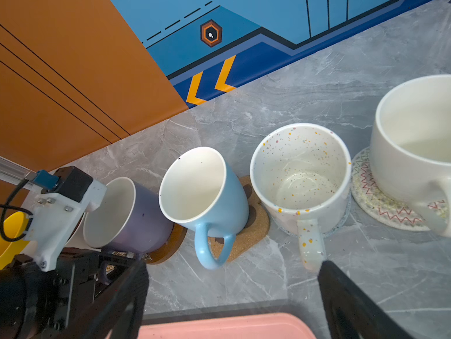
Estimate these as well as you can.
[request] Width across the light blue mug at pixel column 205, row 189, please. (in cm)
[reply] Around 7.4 cm
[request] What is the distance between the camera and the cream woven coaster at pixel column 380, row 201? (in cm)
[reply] Around 22.2 cm
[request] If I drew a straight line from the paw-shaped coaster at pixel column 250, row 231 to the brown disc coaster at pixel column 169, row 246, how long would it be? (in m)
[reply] Around 0.131 m
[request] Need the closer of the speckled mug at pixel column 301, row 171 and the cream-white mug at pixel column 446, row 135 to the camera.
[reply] The cream-white mug
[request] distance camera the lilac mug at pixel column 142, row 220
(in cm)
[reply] Around 25.0 cm
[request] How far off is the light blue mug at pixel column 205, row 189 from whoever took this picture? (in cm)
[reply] Around 26.0 cm
